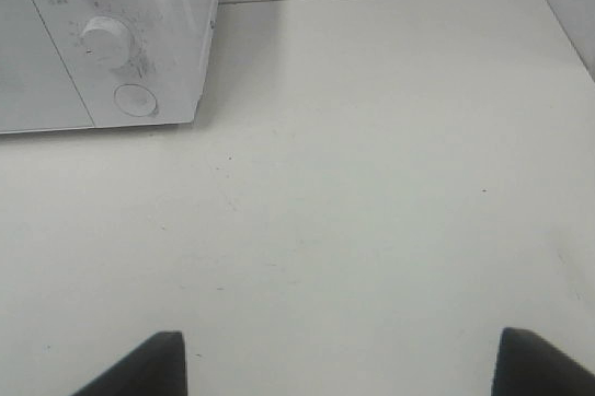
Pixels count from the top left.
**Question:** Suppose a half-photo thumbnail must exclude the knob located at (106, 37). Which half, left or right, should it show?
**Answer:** right

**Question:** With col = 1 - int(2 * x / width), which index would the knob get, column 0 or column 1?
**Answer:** column 1

